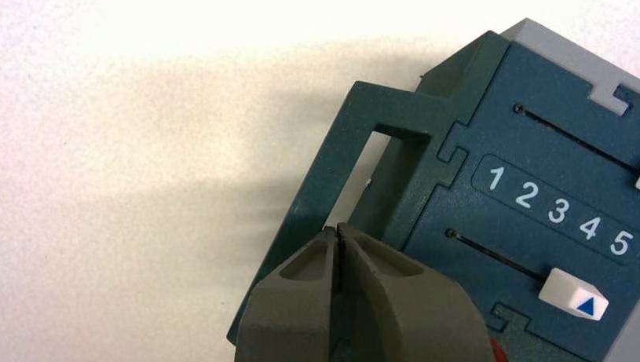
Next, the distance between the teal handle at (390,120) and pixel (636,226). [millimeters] 110 mm
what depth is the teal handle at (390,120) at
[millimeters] 134 mm
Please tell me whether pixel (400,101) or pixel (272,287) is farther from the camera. pixel (400,101)
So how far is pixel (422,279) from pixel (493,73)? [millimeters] 93 mm
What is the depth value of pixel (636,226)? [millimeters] 140 mm
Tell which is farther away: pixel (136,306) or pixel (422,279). pixel (136,306)
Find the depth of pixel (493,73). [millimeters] 134 mm
